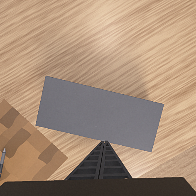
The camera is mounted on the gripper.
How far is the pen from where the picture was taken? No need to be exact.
327 millimeters
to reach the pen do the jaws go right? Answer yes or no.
No
